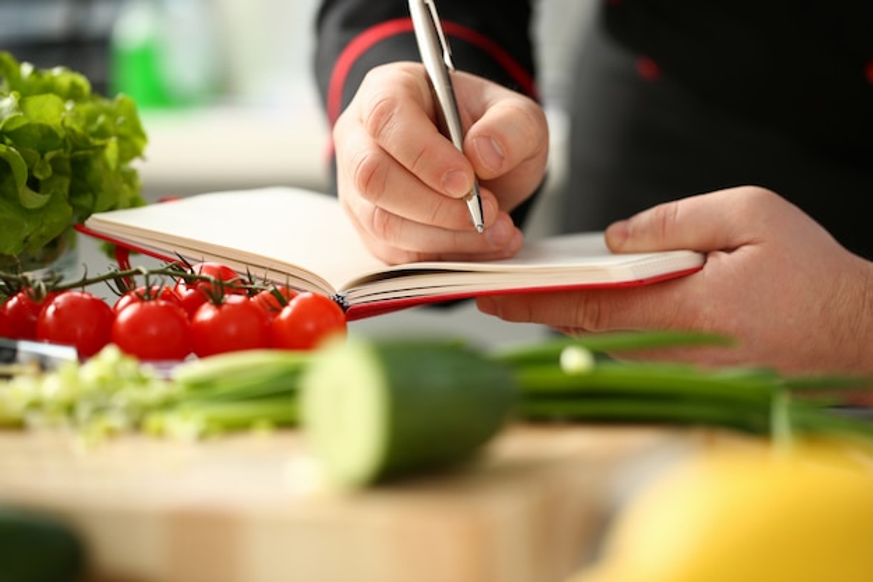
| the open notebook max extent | 0.278 m. |
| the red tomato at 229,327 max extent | 0.030 m. |
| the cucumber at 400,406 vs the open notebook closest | The cucumber. |
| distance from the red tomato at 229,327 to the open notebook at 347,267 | 0.140 m. |
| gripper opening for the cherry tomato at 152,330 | 0.030 m. |
